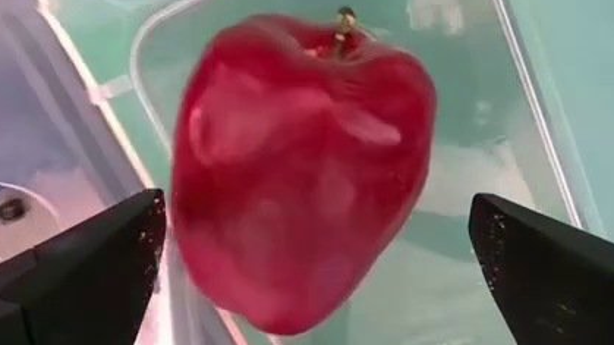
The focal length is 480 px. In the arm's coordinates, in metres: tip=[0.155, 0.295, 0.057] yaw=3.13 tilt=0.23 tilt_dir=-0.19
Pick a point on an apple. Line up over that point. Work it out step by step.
Apple: at (301, 163)
Spot straight below the gripper: (323, 214)
Error right in the picture ~ -0.004 m
Error up in the picture ~ 0.016 m
Picture right, in the arm's axes = (cos(yaw), sin(yaw)) = (cos(3.13), sin(3.13)) = (-1.000, 0.012)
Picture up, in the arm's axes = (-sin(yaw), cos(yaw)) = (-0.012, -1.000)
Move = error right * picture right + error up * picture up = -0.004 * (-1.000, 0.012) + 0.016 * (-0.012, -1.000) = (0.004, -0.016) m
New position = tip + move = (0.155, 0.295) + (0.004, -0.016) = (0.159, 0.279) m
Length of the move = sqrt(0.004**2 + (-0.016)**2) = 0.016 m
Lined up before moving (within 0.02 m)? 0.016 < 0.02, so yes
